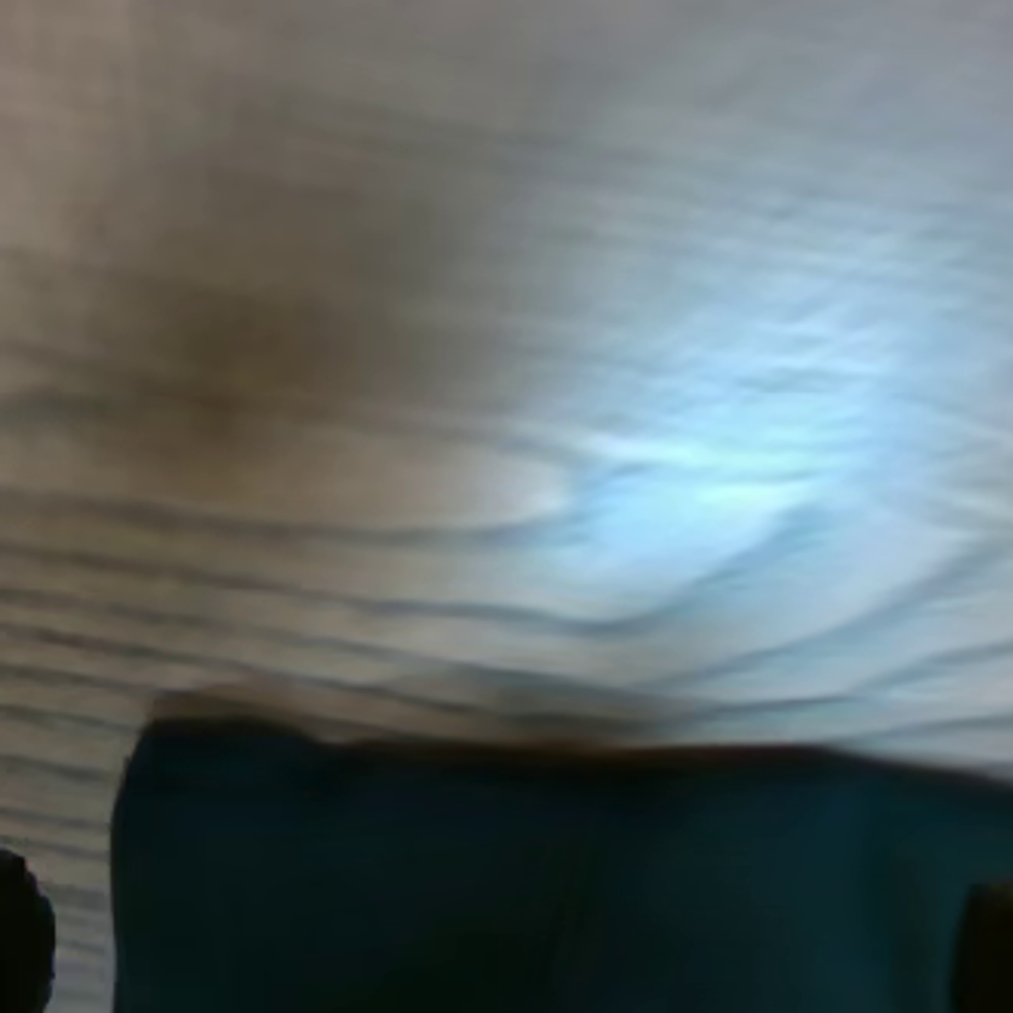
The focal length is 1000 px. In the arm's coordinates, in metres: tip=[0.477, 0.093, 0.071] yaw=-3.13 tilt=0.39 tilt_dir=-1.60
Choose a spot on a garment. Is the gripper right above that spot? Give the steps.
Garment: pixel (468, 931)
Going straight down, the gripper lands at: (486, 734)
Gap right in the image ≈ -0.002 m
Gap up in the image ≈ -0.033 m
Image right, in the arm's axes = (cos(yaw), sin(yaw)) = (cos(-3.13), sin(-3.13)) = (-1.000, -0.012)
Image up, in the arm's axes = (-sin(yaw), cos(yaw)) = (0.012, -1.000)
Move = gap right * image right + gap up * image up = -0.002 * (-1.000, -0.012) + (-0.033) * (0.012, -1.000) = (0.002, 0.033) m
Target = tip + move = (0.477, 0.093) + (0.002, 0.033) = (0.479, 0.126) m
Distance to move = sqrt(0.002^2 + 0.033^2) = 0.033 m
Lined up (within 0.02 m)? 0.033 >= 0.02, so no
